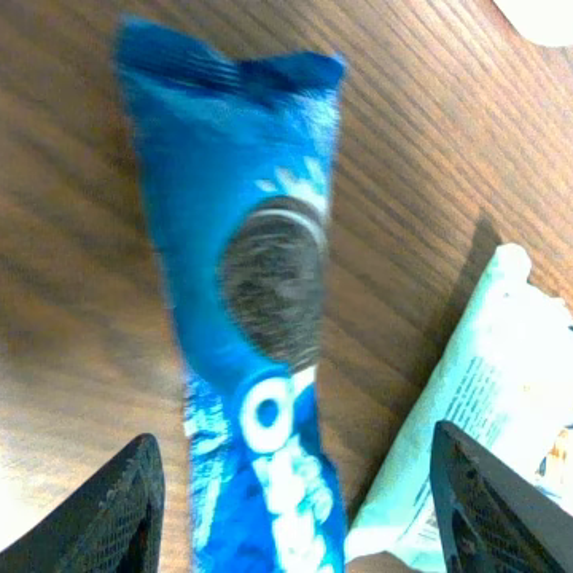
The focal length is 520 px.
The distance from the fingertips to the blue Oreo cookie pack at 255,303 is 38 millimeters.
